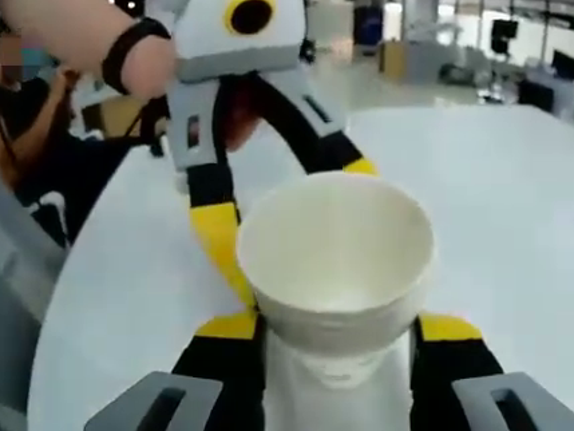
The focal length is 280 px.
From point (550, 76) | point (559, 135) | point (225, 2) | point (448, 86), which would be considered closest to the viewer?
point (225, 2)

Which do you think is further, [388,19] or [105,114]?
[388,19]

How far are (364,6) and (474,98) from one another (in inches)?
110.54

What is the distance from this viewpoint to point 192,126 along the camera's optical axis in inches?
5.72

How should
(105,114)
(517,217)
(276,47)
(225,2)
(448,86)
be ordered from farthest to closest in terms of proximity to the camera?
(448,86), (105,114), (517,217), (276,47), (225,2)

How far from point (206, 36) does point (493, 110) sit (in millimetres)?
796

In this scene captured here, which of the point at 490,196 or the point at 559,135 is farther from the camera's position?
the point at 559,135

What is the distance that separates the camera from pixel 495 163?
0.35m

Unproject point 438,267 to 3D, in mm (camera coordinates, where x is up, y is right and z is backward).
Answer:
(-46, 126, -214)

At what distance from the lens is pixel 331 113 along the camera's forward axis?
159mm

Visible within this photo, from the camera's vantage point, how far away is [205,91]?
0.15 meters

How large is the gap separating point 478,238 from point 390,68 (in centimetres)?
505.9

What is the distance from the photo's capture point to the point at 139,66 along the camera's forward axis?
0.605ft

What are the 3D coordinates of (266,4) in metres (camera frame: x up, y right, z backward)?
(0.108, -0.015, -0.118)

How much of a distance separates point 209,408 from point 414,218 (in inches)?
3.31

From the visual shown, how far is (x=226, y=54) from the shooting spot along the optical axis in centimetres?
14.0

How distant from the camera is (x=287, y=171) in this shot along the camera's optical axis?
0.38 m

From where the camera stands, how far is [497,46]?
2.80 m

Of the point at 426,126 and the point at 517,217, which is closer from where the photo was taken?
the point at 517,217

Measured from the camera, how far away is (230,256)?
0.400 ft

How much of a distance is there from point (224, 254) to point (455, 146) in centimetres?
43.8

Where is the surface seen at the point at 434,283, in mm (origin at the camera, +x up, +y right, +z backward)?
(-57, 115, -202)

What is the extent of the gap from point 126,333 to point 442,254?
0.28 metres
